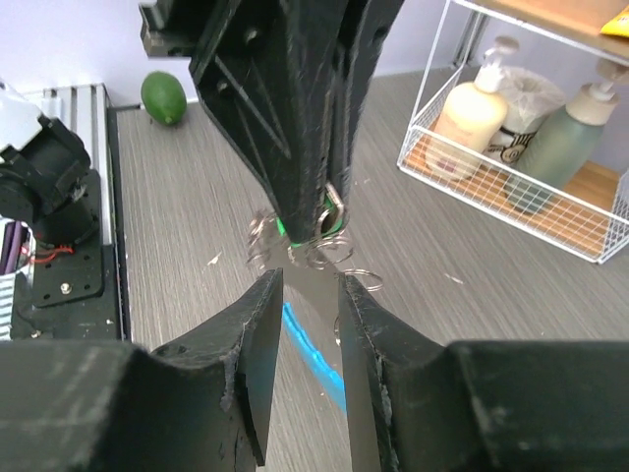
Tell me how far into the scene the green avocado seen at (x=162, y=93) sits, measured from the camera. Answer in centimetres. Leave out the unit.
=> 55.7
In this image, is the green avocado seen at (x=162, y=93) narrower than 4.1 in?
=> yes
